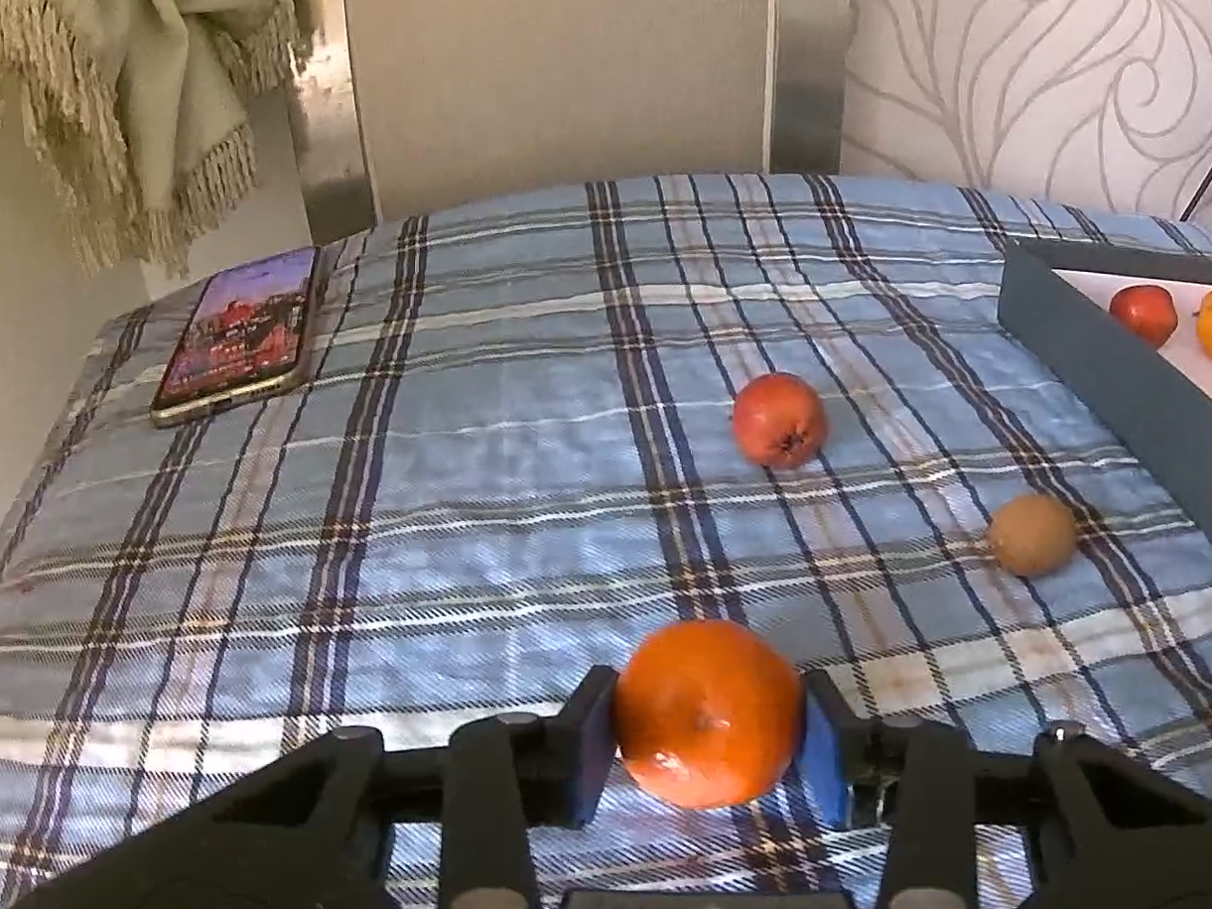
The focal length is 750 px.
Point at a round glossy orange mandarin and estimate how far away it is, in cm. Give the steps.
Location: (706, 712)
Edge pixels: (699, 620), (720, 807)
Size in pixels = √((720 - 699)² + (807 - 620)²) = 188 px
Actual size ≈ 3.6 cm
Distance from the camera = focal length · actual size / size in pixels = 750 · 3.6 / 188 = 14.4 cm
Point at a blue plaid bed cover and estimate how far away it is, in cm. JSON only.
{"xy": [474, 507], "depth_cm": 22.3}
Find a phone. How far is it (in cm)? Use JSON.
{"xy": [241, 335], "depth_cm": 30.3}
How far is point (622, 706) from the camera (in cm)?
13.7
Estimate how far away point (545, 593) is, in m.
0.198
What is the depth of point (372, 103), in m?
0.416
